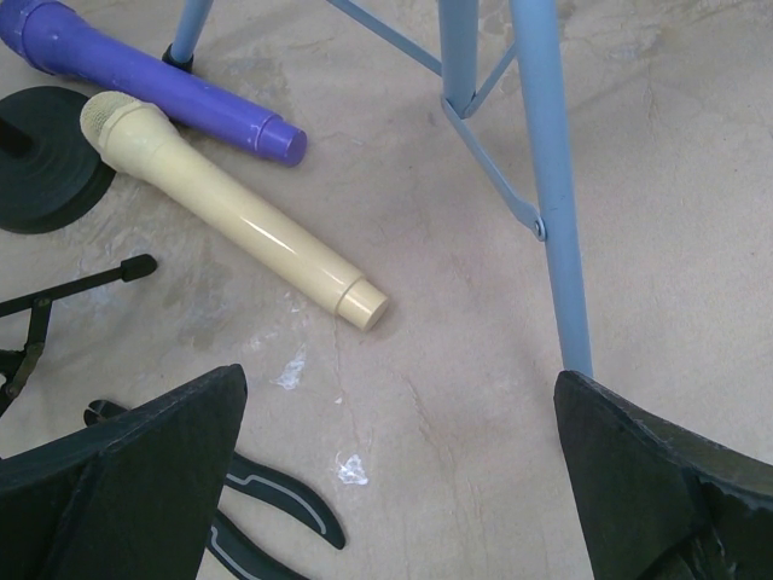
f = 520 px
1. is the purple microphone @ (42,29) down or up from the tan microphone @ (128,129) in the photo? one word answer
Up.
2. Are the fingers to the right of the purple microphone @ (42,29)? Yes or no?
Yes.
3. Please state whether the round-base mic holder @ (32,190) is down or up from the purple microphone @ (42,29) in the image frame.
Down.
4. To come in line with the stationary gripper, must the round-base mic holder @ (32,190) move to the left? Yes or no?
No.
